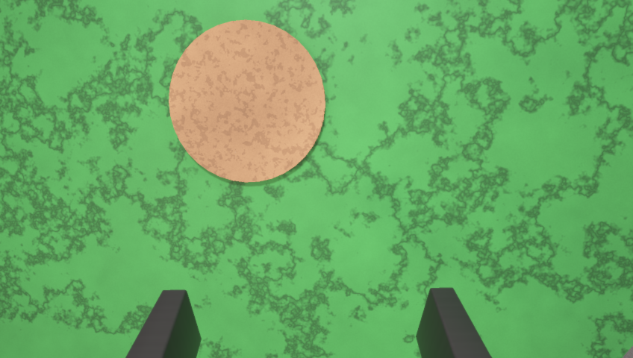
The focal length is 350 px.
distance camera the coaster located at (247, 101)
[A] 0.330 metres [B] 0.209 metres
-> [B]
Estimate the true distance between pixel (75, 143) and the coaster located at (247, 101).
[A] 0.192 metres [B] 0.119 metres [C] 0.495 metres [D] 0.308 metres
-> [B]
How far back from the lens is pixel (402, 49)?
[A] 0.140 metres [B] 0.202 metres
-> [B]
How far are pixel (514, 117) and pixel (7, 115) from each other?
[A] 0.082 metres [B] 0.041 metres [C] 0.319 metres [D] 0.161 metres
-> [C]
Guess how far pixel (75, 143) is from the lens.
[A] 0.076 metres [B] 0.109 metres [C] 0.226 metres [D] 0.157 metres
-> [C]
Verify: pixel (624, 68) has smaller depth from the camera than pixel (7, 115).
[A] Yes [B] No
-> [A]
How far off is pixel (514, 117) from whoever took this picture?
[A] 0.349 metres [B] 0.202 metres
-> [B]
